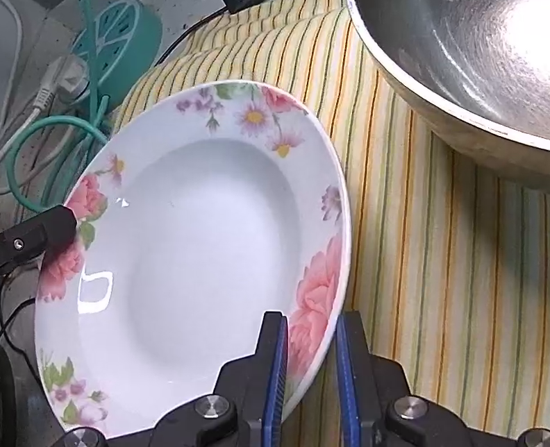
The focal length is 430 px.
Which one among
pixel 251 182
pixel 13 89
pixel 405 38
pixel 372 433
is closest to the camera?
pixel 372 433

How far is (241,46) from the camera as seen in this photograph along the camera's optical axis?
24.5 cm

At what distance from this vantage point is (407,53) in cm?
12.5

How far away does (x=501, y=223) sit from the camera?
0.142m

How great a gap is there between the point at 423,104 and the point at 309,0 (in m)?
0.200

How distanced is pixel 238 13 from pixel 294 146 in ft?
0.599

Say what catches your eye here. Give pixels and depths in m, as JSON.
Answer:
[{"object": "plate", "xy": [197, 259], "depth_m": 0.193}]

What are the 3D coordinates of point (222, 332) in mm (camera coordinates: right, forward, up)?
(-22, 174, -45)

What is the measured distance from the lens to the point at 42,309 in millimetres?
201

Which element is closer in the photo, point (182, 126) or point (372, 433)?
point (372, 433)

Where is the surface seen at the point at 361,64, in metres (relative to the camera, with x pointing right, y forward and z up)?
(0.041, 0.194, 0.077)

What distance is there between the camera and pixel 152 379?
18.1cm

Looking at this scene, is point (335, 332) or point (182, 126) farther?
point (182, 126)

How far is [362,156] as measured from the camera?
0.588 feet

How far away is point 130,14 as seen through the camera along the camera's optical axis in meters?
0.333

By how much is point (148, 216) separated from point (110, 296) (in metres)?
0.047

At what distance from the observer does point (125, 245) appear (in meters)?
0.216

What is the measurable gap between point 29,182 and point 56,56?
0.152m
